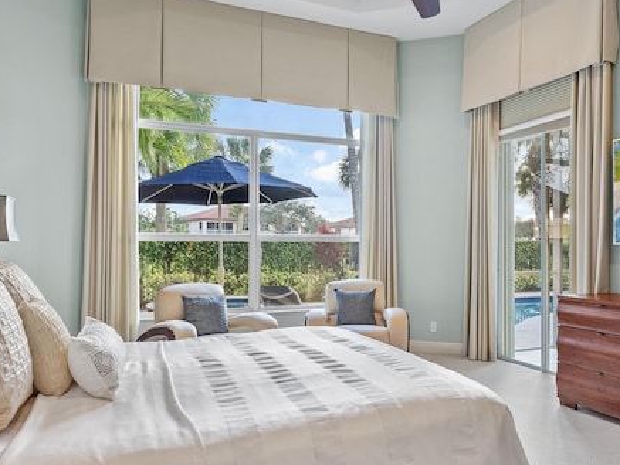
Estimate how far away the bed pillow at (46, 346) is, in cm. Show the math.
Edges: (40, 298), (59, 395)
Real size ≈ 33.8 cm
Size in pixels = sqrt((59 - 40)^2 + (395 - 298)^2) = 99 px
Focal length ≈ 540 px
Distance = focal length * real size / size in pixels = 540 * 33.8 / 99 = 184.4 cm
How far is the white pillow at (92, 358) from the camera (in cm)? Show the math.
Edges: (96, 319), (96, 397)
Real size ≈ 26.4 cm
Size in pixels = 397 - 319 = 78 px
Distance = focal length * real size / size in pixels = 540 * 26.4 / 78 = 182.8 cm
